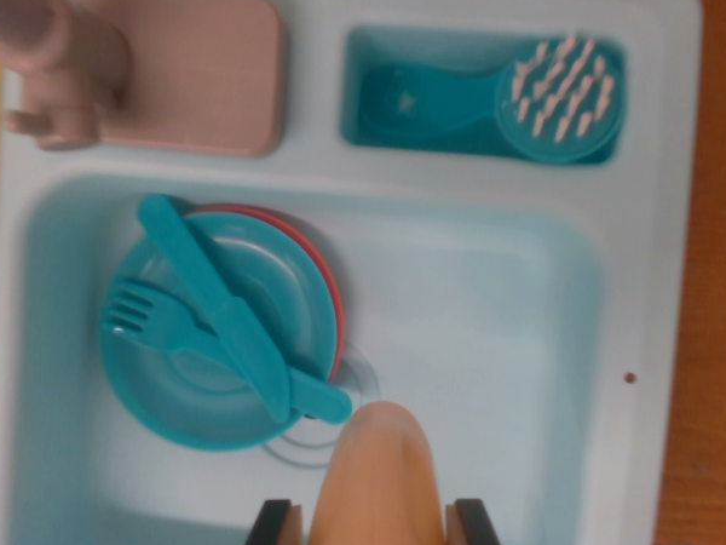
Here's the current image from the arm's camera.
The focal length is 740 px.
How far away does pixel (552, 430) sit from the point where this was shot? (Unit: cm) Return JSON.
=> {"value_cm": 29.6}
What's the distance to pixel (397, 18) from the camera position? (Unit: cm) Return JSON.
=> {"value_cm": 24.5}
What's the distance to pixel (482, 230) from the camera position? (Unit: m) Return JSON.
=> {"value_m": 0.300}
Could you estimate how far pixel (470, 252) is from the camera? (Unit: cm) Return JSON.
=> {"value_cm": 30.8}
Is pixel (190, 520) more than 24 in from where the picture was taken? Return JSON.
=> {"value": false}
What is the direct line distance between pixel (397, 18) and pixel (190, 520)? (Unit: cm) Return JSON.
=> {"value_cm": 22.2}
